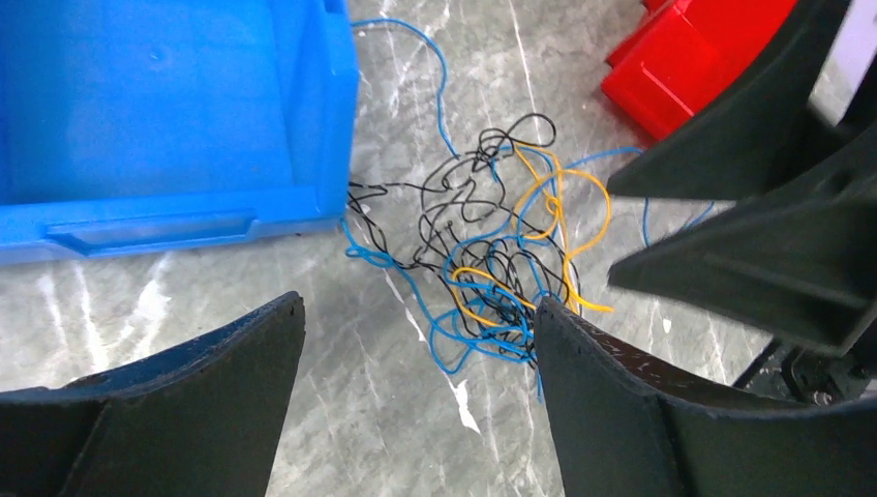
| gap fingertips the blue bin located at 178,100 | 0.191 metres |
